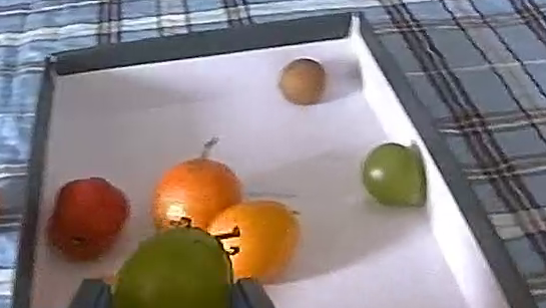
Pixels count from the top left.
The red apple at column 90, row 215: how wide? I'd estimate 1.2 inches.
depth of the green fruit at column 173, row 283 Close to 5.6 inches.
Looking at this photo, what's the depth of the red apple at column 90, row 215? Maybe 12.2 inches.
